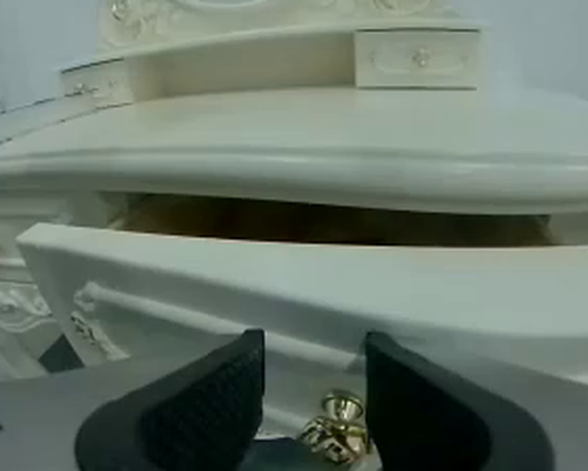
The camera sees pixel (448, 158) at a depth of 12.5 cm.
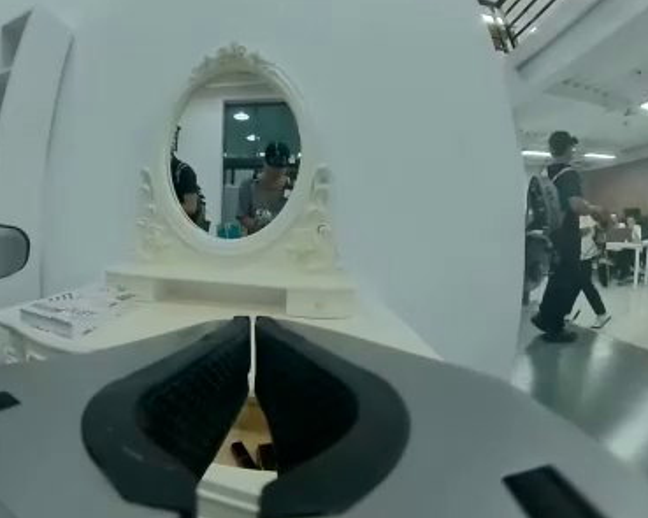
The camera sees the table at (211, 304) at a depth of 74.5 cm.
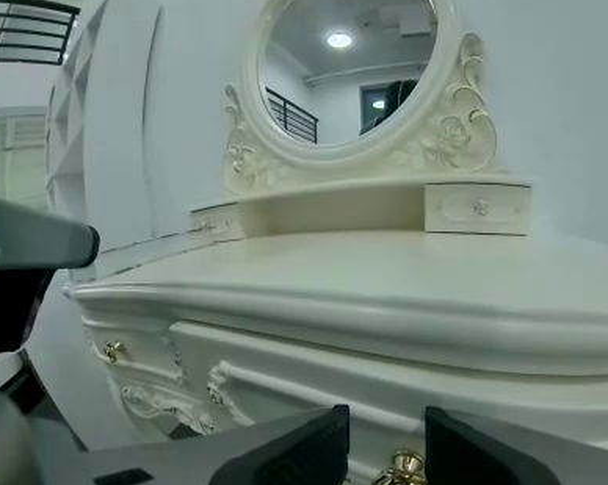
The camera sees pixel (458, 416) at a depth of 6.0 cm.
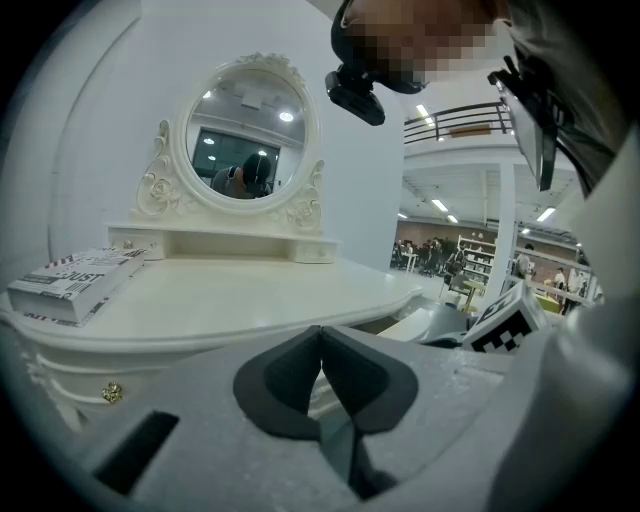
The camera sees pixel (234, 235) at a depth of 38.5 cm.
